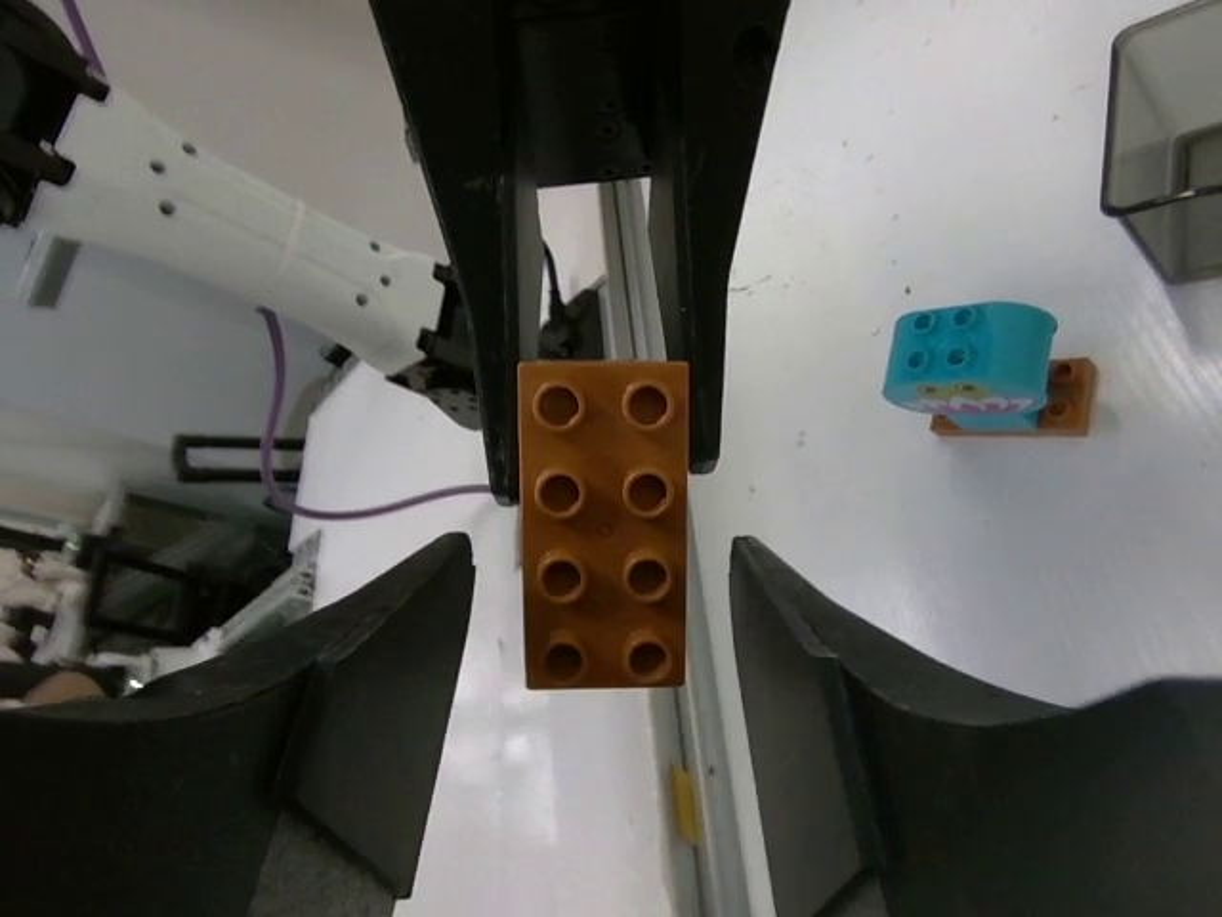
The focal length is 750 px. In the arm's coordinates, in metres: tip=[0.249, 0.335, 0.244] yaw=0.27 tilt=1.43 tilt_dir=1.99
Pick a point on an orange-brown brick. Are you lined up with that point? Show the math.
Orange-brown brick: at (600, 425)
Where the gripper would land if it went straight down: (598, 549)
Gap right in the image: about 0.015 m
Gap up in the image: about 0.017 m
Image right, in the arm's axes = (cos(yaw), sin(yaw)) = (cos(0.27), sin(0.27)) = (0.964, 0.267)
Image up, in the arm's axes = (-sin(yaw), cos(yaw)) = (-0.267, 0.964)
Move = gap right * image right + gap up * image up = 0.015 * (0.964, 0.267) + 0.017 * (-0.267, 0.964) = (0.010, 0.020) m
New position = tip + move = (0.249, 0.335) + (0.010, 0.020) = (0.259, 0.355) m
Length of the move = sqrt(0.010^2 + 0.020^2) = 0.022 m
Lined up (within 0.02 m)? 0.022 >= 0.02, so no
